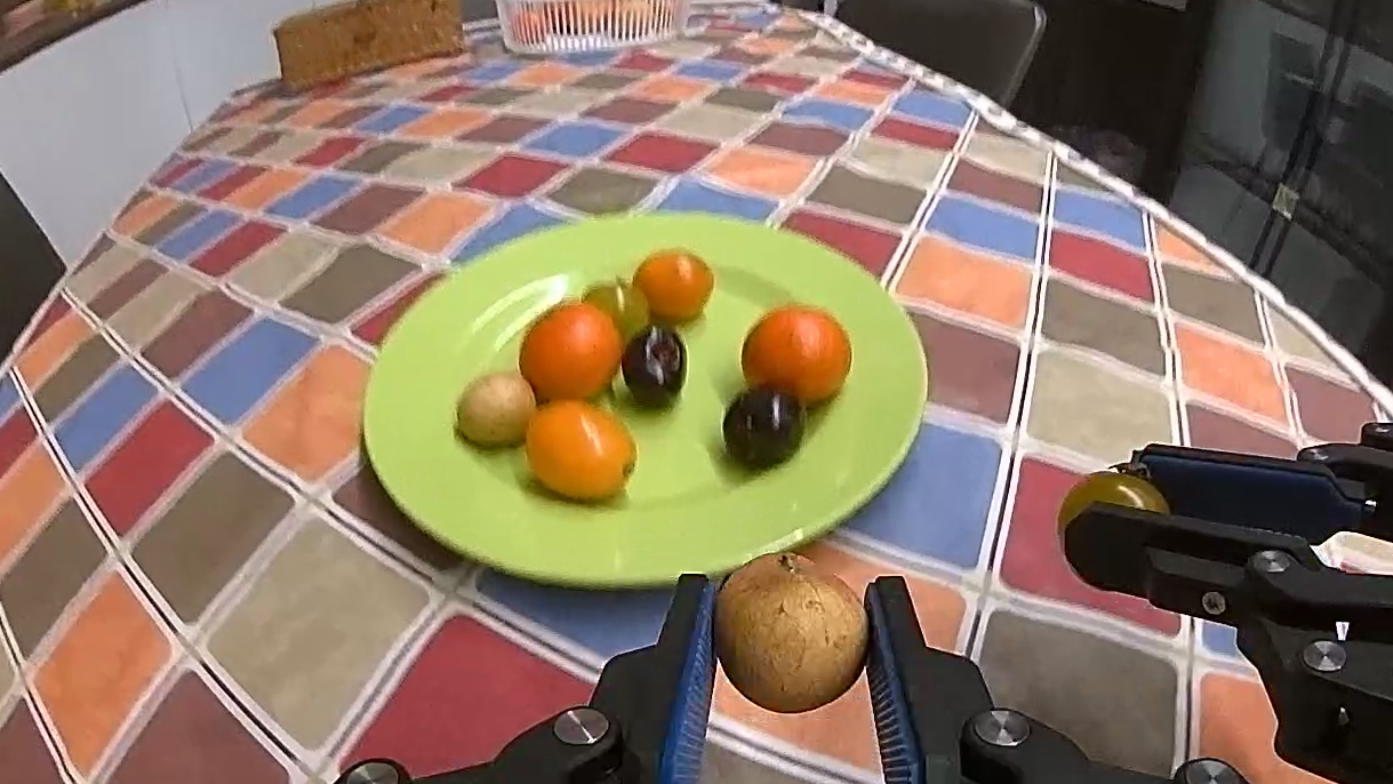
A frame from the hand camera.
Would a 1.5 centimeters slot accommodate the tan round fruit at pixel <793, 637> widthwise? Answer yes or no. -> no
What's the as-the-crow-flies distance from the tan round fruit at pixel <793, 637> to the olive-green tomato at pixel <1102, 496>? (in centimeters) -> approx. 8.1 centimeters
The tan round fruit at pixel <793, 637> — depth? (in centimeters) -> approx. 10.6 centimeters
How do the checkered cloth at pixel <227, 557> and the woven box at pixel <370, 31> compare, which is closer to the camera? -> the checkered cloth
